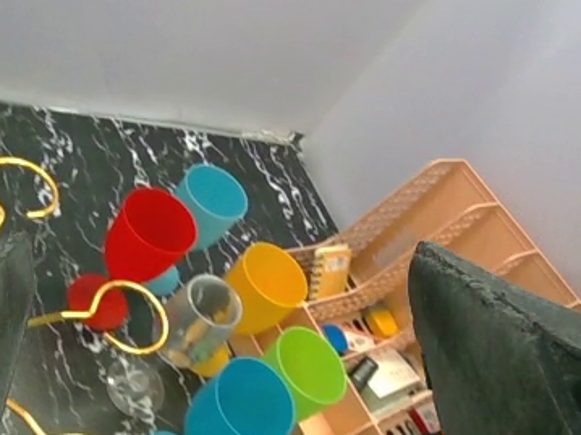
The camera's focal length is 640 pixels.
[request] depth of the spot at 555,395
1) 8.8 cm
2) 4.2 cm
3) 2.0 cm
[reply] 1)
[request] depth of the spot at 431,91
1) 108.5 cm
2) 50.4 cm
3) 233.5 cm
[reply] 1)
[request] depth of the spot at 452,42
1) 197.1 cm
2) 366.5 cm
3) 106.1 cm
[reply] 3)
